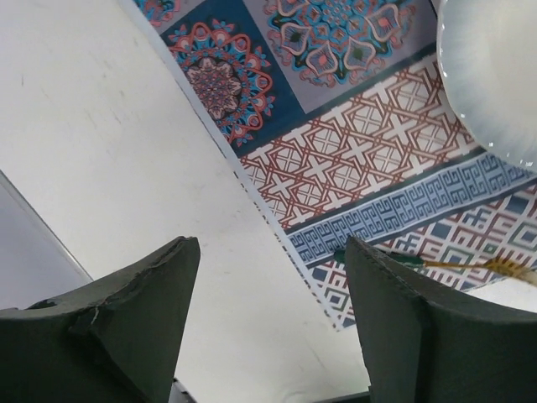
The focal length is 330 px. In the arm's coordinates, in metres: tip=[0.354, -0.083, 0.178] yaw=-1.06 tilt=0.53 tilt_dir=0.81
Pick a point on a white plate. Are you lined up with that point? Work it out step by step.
White plate: pixel (487, 54)
Spot straight below the gripper: (301, 160)
Gap right in the picture ≈ 0.123 m
Gap up in the picture ≈ 0.085 m
Picture right, in the arm's axes = (cos(yaw), sin(yaw)) = (cos(-1.06), sin(-1.06)) = (0.489, -0.872)
Picture up, in the arm's axes = (-sin(yaw), cos(yaw)) = (0.872, 0.489)
Move = gap right × picture right + gap up × picture up = 0.123 × (0.489, -0.872) + 0.085 × (0.872, 0.489) = (0.134, -0.066) m
Target = tip + move = (0.354, -0.083) + (0.134, -0.066) = (0.488, -0.149) m
Length of the move = √(0.134² + (-0.066)²) = 0.149 m
Lined up (within 0.02 m)? 0.149 ≥ 0.02, so no
